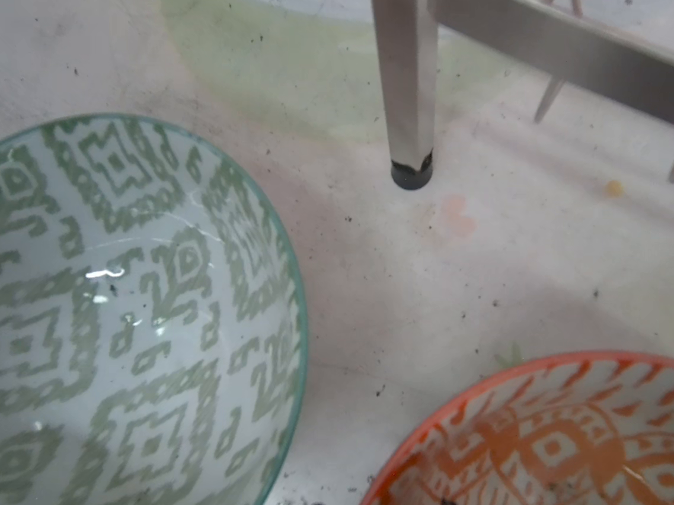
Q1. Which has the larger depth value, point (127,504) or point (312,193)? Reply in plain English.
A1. Point (312,193), I'd say.

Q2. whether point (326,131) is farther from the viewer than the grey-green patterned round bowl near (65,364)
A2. yep

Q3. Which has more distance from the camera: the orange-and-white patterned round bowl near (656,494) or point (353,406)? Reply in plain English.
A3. I think point (353,406).

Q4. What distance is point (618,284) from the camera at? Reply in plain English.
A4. Its depth is about 13.1 centimetres.

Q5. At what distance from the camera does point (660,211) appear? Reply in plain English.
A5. 13.5 centimetres from the camera.

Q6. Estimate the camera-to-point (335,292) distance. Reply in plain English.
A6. 15.0 centimetres or so.

